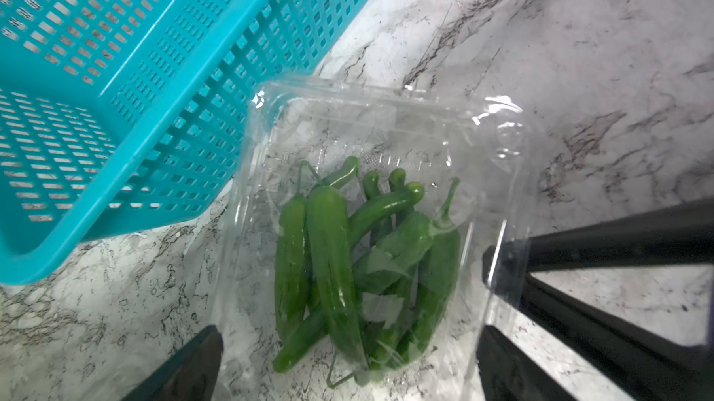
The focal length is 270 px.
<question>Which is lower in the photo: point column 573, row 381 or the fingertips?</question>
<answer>Point column 573, row 381.</answer>
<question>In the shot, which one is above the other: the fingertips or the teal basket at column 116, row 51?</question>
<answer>The teal basket at column 116, row 51.</answer>
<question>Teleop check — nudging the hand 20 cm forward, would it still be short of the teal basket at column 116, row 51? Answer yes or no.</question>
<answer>Yes.</answer>
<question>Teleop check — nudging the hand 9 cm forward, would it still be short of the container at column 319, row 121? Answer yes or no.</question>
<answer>Yes.</answer>
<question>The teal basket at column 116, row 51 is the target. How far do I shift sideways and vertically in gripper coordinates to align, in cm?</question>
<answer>23.3 cm to the left, 8.2 cm up.</answer>
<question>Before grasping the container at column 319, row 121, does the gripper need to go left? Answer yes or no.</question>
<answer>Yes.</answer>
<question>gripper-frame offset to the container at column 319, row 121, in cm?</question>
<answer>1.6 cm to the left, 3.8 cm up, 14.1 cm forward.</answer>
